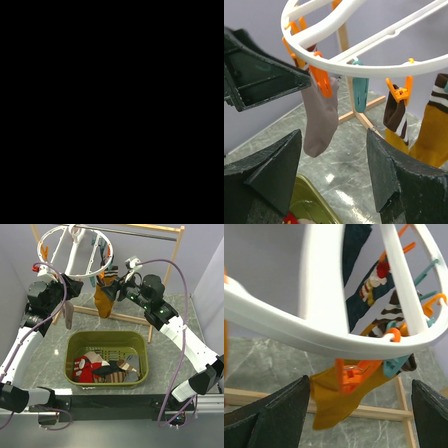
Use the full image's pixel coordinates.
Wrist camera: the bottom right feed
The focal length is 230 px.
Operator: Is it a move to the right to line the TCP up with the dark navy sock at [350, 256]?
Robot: nope
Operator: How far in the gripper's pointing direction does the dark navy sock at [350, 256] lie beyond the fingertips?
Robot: Approximately 25.3 cm.
